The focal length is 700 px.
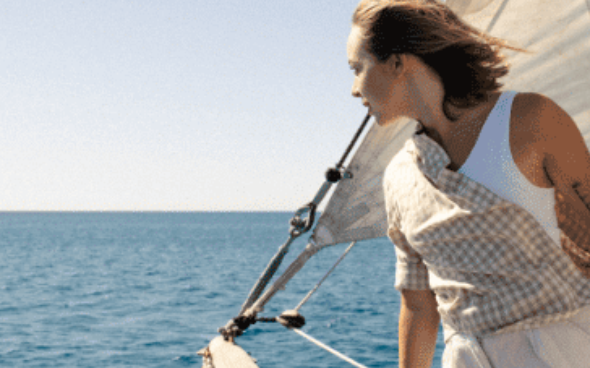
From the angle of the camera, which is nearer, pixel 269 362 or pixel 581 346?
pixel 581 346

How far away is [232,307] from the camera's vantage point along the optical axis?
32971mm

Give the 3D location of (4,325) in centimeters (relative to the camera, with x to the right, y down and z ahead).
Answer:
(-1095, 550, 2942)

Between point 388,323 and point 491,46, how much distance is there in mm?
26223

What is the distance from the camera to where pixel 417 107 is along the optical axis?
1.49 metres

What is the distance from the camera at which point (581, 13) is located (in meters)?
2.76

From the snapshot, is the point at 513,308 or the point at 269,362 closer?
the point at 513,308

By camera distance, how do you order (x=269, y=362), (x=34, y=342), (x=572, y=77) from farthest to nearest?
(x=34, y=342), (x=269, y=362), (x=572, y=77)

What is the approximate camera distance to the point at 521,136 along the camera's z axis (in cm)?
133

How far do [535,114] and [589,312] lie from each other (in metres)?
0.41

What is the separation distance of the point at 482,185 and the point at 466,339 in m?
0.31

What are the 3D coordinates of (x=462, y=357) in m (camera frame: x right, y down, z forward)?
(0.34, 0.35, 1.36)

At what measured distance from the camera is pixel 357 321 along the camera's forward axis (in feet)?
90.0

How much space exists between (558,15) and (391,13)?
67.0 inches

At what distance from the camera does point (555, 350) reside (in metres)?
1.26

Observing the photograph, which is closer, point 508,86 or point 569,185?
point 569,185

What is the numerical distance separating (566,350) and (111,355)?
21560 mm

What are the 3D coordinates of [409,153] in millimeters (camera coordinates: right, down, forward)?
(254, -68, 1524)

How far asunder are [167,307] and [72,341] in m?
8.89

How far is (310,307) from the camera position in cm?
3331

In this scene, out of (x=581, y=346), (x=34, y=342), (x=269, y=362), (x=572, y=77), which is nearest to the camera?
(x=581, y=346)

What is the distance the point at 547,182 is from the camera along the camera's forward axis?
1341 mm

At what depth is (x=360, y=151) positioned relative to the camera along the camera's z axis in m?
4.38
